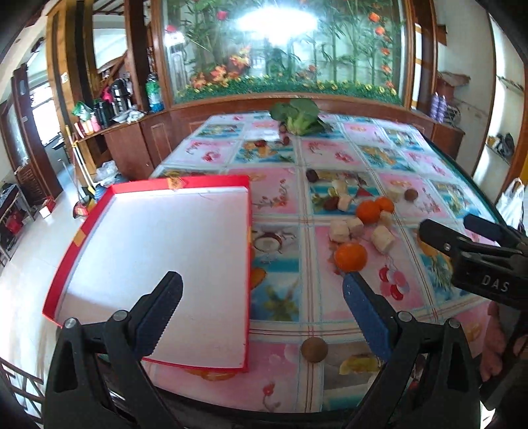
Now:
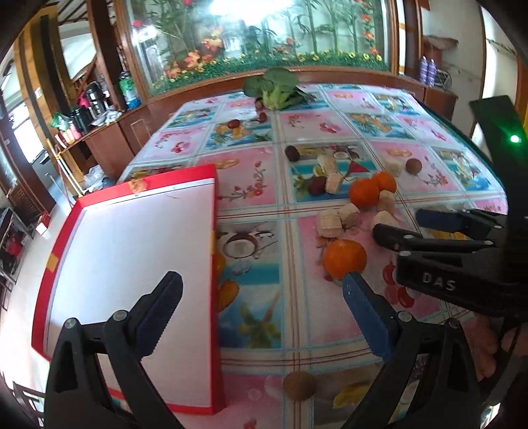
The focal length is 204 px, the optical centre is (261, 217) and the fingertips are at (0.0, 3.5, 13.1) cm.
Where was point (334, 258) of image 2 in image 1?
[343, 256]
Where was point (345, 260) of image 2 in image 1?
[351, 257]
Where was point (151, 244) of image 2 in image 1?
[188, 234]
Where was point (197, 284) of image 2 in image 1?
[231, 269]
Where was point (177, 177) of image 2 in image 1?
[213, 182]
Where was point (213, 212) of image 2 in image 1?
[248, 214]
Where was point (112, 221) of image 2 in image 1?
[146, 211]
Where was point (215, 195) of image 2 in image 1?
[249, 201]
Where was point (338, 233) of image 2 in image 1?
[346, 240]
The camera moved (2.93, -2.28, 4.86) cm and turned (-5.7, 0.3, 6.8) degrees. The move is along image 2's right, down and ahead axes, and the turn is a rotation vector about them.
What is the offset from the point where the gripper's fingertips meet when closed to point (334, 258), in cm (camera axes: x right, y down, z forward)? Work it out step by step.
Match in image 1: (343, 256)
Lens distortion: small
With the camera's turn undone = (343, 256) rotated by (5.7, -0.3, -6.8) degrees = (344, 226)
Disparity in y = 226 - 258 = -32 px
Pixels from centre = 226 - 217 = 9 px
Depth = (focal length × move down - pixels from centre × move ahead) / disparity = (204 × (-2.28) - 9 × 4.86) / (-32) = (-465.12 - 43.74) / (-32) = -508.86 / (-32) = 15.9 cm
Right of the camera ≈ 6.1 cm
Down from the camera ≈ 3.4 cm
Offset = (right, down, depth) - fingertips = (6.1, 3.4, 15.9) - (0.0, 3.5, 13.1) = (6.1, -0.1, 2.8) cm
Would closing now pinch that exact spot? no
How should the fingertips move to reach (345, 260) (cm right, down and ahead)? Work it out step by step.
Match in image 1: (351, 257)
Lens distortion: small
With the camera's turn undone = (351, 257) rotated by (5.7, -0.3, -6.8) degrees = (352, 226)
Disparity in y = 226 - 260 = -34 px
Pixels from centre = 226 - 217 = 9 px
Depth = (focal length × move down - pixels from centre × move ahead) / disparity = (204 × (-2.28) - 9 × 4.86) / (-34) = (-465.12 - 43.74) / (-34) = -508.86 / (-34) = 15.0 cm
Right of the camera ≈ 6.7 cm
Down from the camera ≈ 3.4 cm
Offset = (right, down, depth) - fingertips = (6.7, 3.4, 15.0) - (0.0, 3.5, 13.1) = (6.7, -0.1, 1.9) cm
Would closing now pinch that exact spot? no
